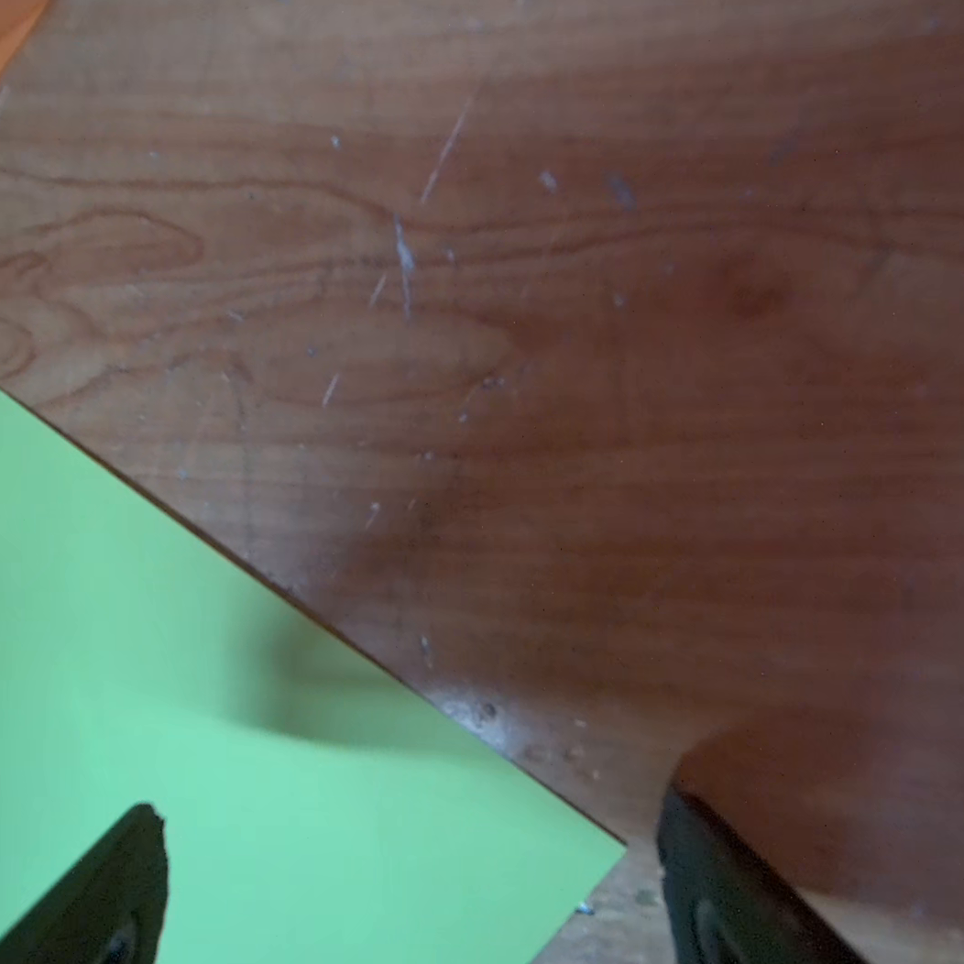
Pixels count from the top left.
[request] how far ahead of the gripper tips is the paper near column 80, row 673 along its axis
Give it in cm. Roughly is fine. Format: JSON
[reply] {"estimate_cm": 4}
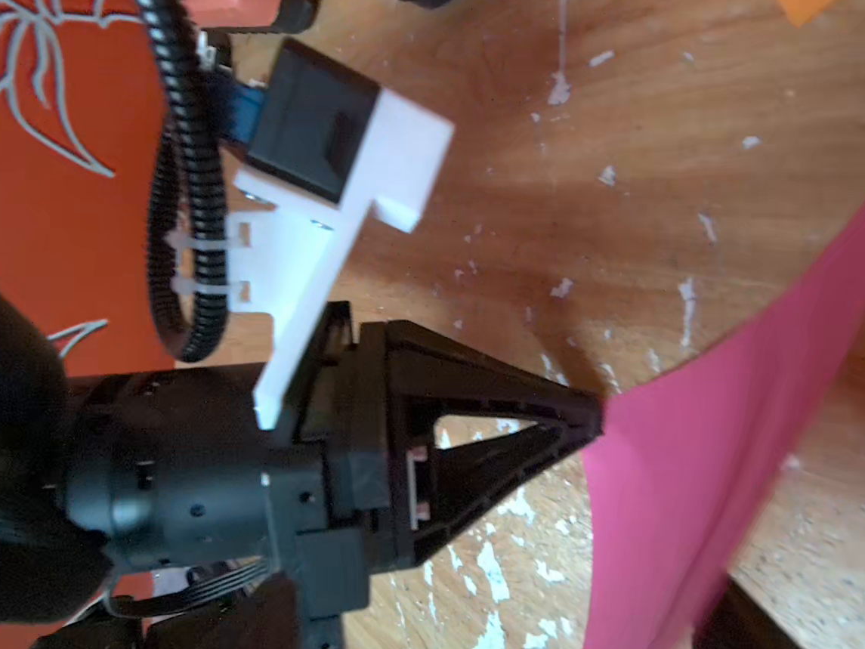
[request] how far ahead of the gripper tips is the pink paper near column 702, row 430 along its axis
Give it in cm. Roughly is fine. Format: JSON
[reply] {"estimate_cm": 7}
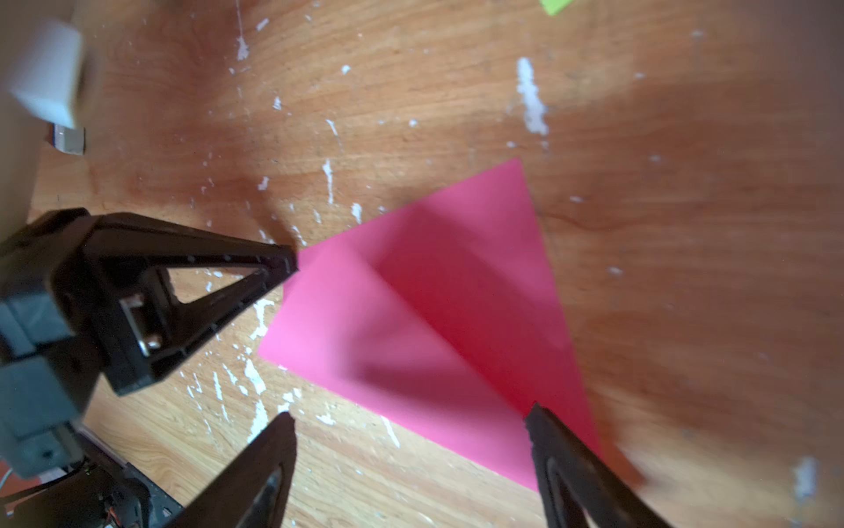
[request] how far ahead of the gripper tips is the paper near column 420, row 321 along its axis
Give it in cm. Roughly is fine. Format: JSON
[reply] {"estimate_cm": 5}
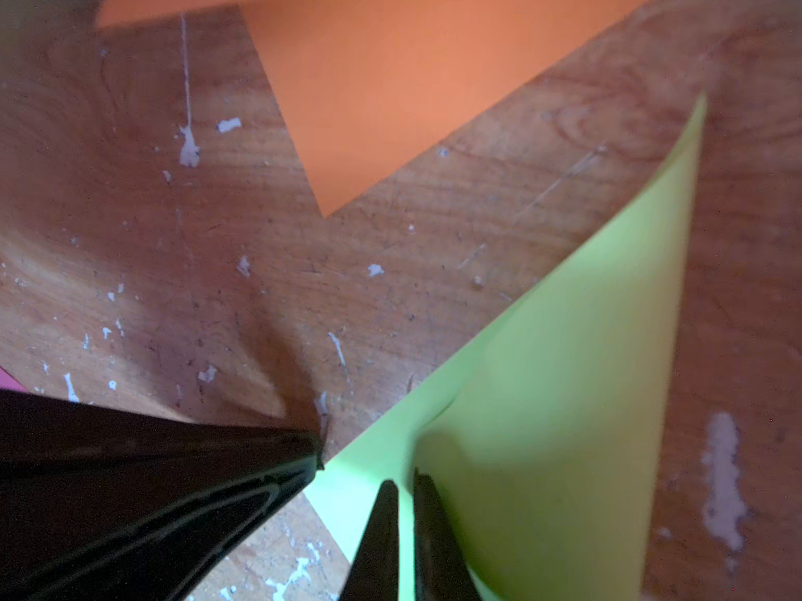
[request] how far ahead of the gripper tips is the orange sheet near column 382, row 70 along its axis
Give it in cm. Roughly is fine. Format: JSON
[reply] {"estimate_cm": 5}
